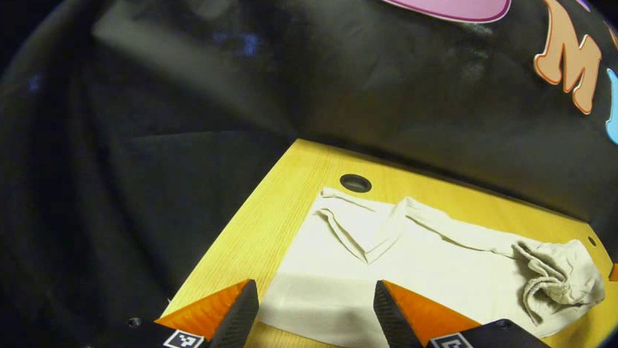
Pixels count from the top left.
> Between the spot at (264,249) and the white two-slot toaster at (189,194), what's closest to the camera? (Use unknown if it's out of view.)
unknown
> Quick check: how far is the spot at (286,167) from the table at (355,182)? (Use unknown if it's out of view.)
They're about 11.7 cm apart.
